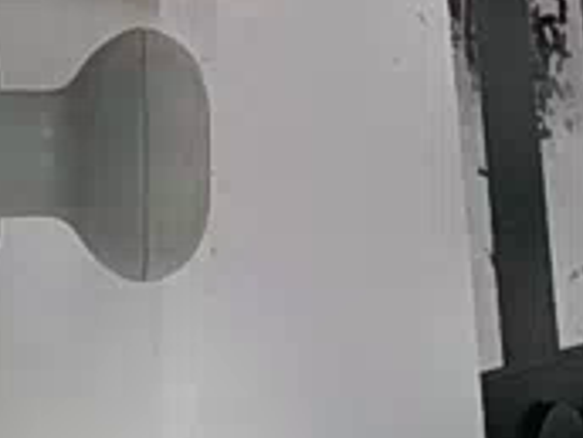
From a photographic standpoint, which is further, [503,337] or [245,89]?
[503,337]

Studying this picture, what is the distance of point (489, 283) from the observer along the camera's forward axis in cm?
197.8

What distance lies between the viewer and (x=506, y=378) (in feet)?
6.60

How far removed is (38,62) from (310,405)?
0.21 m

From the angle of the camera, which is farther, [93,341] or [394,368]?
[394,368]

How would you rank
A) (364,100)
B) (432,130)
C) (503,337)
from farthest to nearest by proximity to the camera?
(503,337), (432,130), (364,100)

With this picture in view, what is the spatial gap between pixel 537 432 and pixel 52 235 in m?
2.01

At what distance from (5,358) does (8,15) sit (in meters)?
0.13

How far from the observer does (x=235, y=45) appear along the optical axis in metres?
0.35

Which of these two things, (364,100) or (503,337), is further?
(503,337)

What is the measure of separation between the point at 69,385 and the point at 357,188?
7.68 inches

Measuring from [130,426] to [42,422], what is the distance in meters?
0.04

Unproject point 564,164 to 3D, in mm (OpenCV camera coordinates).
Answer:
(839, -174, 2355)

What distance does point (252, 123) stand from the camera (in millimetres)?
354

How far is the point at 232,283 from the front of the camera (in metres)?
0.34

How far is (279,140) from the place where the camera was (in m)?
0.37

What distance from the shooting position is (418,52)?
462mm

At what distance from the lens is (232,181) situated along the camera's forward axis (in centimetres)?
34.2

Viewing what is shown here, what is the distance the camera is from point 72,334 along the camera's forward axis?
0.28 meters

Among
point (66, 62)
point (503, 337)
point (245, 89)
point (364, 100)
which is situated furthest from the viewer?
point (503, 337)

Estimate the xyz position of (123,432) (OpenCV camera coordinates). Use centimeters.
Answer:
(-6.7, 8.4, 29.3)

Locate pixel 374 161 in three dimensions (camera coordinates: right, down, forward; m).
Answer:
(0.046, -0.033, 0.421)

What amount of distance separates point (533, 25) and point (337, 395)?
2.14 metres
